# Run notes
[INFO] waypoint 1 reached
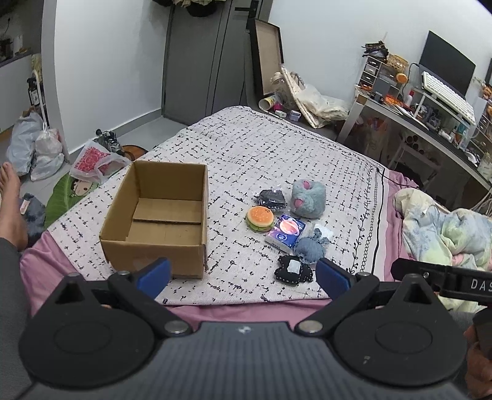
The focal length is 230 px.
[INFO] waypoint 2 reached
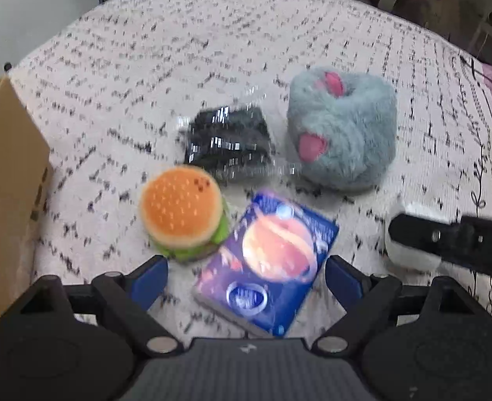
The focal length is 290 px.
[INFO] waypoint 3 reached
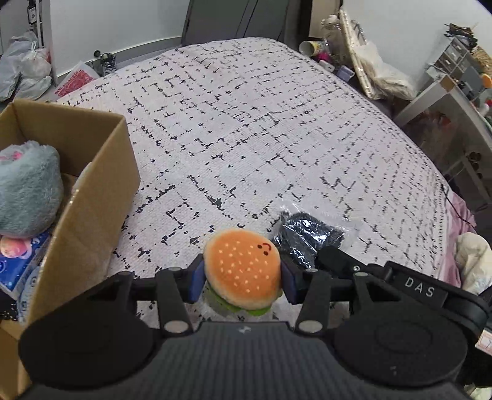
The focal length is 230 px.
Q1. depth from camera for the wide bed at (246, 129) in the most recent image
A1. Roughly 11.3 inches.

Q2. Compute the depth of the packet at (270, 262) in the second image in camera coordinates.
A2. Roughly 5.5 inches.

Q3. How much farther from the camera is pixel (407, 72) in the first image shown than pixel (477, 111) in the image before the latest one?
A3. 20.2 inches.

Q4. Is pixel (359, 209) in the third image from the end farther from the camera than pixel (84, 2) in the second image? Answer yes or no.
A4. No.

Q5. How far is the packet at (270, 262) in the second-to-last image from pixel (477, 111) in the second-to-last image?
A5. Roughly 14.3 inches.

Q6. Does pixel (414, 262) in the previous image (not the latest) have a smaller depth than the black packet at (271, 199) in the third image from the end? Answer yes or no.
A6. Yes.

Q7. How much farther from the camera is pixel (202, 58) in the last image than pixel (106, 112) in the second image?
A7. 4.7 inches.

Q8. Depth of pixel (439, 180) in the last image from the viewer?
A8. Roughly 16.9 inches.

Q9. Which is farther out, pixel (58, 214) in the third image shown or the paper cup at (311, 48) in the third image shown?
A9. The paper cup at (311, 48) in the third image shown.

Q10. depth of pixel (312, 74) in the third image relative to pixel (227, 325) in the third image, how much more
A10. Roughly 15.8 inches.

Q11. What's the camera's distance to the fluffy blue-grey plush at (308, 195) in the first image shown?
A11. Roughly 17.9 inches.

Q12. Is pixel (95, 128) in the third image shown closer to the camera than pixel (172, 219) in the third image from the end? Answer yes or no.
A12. Yes.

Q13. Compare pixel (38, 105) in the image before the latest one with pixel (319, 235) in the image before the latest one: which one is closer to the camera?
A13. Pixel (319, 235) in the image before the latest one.

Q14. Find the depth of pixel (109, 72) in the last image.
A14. Roughly 33.1 inches.

